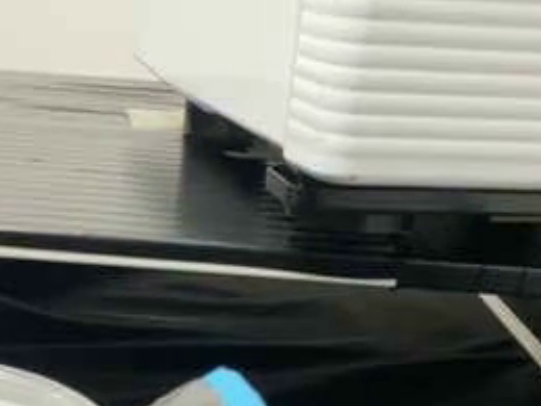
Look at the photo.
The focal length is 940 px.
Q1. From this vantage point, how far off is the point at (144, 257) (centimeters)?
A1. 38.4

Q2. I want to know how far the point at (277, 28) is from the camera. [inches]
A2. 14.5

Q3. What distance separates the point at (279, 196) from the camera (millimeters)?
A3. 371

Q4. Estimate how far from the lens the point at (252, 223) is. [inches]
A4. 16.7

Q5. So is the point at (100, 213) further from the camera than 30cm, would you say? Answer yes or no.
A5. Yes.

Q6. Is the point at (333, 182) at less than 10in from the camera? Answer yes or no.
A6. No.

